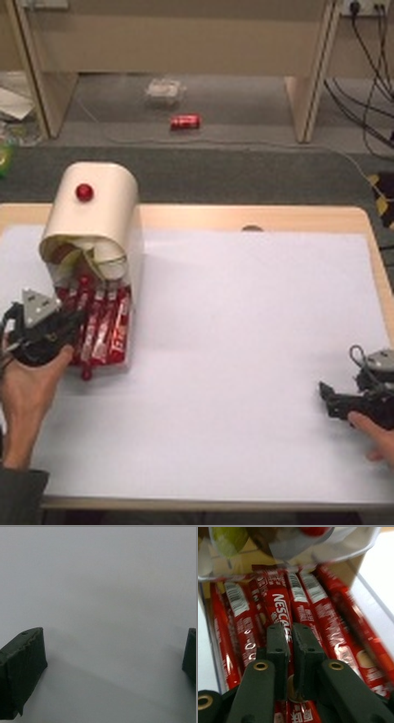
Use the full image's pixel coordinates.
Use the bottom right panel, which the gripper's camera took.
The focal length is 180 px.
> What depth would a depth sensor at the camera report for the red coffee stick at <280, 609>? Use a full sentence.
From where the picture was taken, the red coffee stick at <280, 609> is about 0.11 m away.
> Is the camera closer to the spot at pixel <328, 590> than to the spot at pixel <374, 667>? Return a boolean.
false
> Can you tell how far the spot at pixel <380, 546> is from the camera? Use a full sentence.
The depth at the spot at pixel <380, 546> is 0.38 m.
